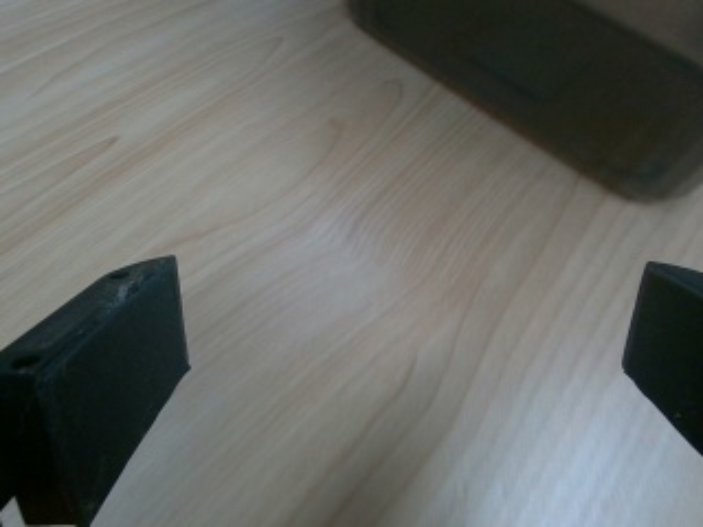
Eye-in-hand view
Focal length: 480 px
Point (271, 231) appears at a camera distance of 18 centimetres.
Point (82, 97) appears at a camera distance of 21 centimetres.
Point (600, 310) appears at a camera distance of 17 centimetres.
